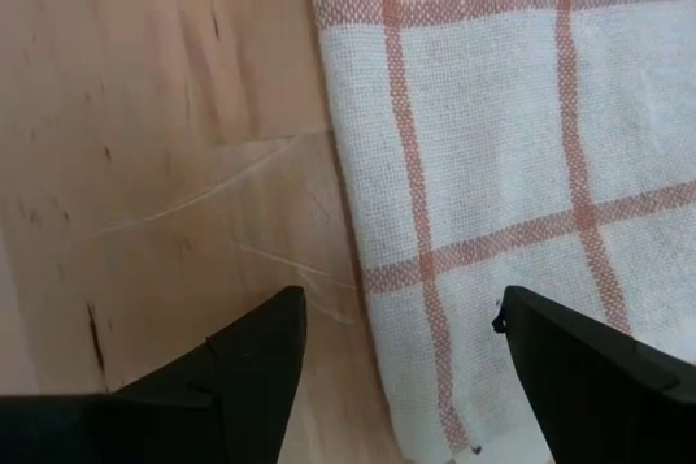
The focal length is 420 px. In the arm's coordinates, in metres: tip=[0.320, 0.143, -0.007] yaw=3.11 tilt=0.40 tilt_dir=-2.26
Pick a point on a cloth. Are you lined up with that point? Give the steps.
Cloth: at (560, 128)
Going straight down, the gripper lands at: (407, 306)
Error right in the image ≈ 0.048 m
Error up in the image ≈ 0.051 m
Image right, in the arm's axes = (cos(yaw), sin(yaw)) = (cos(3.11), sin(3.11)) = (-1.000, 0.032)
Image up, in the arm's axes = (-sin(yaw), cos(yaw)) = (-0.032, -1.000)
Move = error right × image right + error up × image up = 0.048 × (-1.000, 0.032) + 0.051 × (-0.032, -1.000) = (-0.050, -0.049) m
Target = tip + move = (0.320, 0.143) + (-0.050, -0.049) = (0.270, 0.094) m
Distance to move = √((-0.050)² + (-0.049)²) = 0.070 m
Lined up (within 0.02 m)? 0.070 ≥ 0.02, so no
